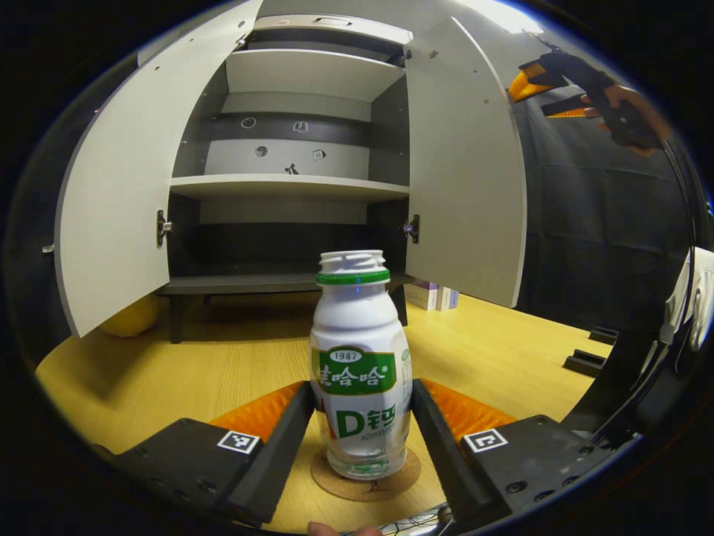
Find out if point [497, 269] is farther than 7 in from the camera yes
Guess how far point [265, 358] is from the lens. approx. 13.9 in
What distance is point [541, 155] from the camera at? approx. 34.0 in
